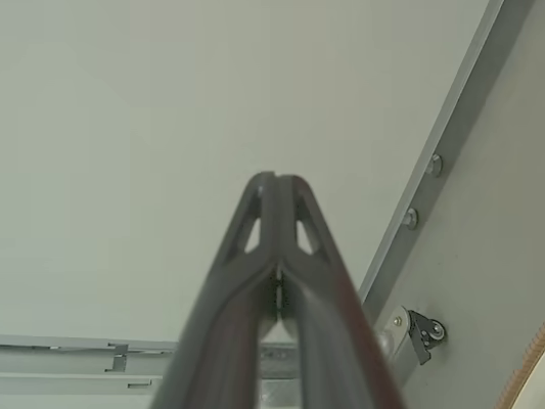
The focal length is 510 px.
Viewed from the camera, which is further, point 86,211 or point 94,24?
point 86,211

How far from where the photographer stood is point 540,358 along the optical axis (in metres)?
0.457

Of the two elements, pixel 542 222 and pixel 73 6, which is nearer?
pixel 73 6

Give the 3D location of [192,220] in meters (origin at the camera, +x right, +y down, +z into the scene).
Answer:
(-0.122, 0.023, 0.777)

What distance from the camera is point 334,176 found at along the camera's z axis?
2.549ft

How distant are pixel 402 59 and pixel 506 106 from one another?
0.559 ft

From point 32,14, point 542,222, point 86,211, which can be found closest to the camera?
point 32,14

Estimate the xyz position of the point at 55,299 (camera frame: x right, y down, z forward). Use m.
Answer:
(-0.346, 0.150, 0.814)

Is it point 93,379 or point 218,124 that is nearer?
point 218,124

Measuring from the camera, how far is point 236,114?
0.684m

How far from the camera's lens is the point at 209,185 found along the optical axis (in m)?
0.745

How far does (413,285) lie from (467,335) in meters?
0.155

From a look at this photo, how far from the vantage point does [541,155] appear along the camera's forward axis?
644 mm

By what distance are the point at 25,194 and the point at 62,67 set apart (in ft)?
0.653

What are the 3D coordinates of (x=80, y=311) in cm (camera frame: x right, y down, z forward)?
(-31.6, 17.5, 84.2)

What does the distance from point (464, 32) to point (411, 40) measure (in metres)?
0.075

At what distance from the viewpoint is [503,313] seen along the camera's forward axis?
2.286 ft

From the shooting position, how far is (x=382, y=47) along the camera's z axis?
0.660m

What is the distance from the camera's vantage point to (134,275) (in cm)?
82.1

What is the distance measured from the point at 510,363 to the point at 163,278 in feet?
1.701

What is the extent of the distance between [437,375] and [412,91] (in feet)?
1.469

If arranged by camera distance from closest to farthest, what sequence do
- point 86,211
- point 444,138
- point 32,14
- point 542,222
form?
point 32,14 → point 542,222 → point 86,211 → point 444,138

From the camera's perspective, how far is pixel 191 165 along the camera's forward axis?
2.363 feet
